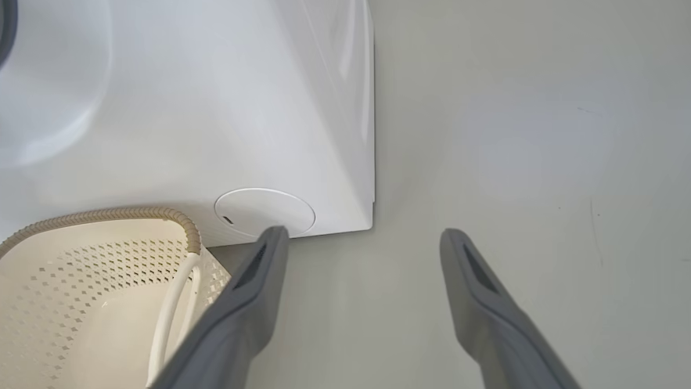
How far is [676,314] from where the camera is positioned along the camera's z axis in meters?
0.32

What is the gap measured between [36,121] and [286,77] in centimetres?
23.7

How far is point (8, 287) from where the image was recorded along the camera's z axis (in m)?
0.43

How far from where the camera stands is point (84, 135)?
0.31 meters

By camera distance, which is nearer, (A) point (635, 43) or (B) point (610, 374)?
(B) point (610, 374)

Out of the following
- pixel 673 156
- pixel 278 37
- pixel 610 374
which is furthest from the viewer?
pixel 673 156

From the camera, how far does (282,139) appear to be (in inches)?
12.06

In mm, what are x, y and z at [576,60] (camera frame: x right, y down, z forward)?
(315, -182, 498)

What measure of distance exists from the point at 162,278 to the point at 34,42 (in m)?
0.32

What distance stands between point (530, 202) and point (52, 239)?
0.54 m

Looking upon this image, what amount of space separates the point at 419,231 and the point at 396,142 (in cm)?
13.7

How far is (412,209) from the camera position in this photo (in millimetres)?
453

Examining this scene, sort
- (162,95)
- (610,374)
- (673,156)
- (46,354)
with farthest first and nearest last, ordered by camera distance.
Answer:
(46,354) → (673,156) → (610,374) → (162,95)

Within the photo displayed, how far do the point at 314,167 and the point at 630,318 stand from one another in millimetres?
310

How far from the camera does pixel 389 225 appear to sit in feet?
1.48

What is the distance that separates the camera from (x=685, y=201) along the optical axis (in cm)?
36.7

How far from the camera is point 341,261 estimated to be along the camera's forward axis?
0.45 meters

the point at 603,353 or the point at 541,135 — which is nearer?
the point at 603,353

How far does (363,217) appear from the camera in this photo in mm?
411

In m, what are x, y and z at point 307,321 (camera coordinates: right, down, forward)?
(-0.039, 0.136, 0.420)

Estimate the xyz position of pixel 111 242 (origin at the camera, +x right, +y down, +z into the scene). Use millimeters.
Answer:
(-265, 54, 437)

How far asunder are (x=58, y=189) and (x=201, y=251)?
6.69 inches

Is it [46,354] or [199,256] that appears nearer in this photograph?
[199,256]
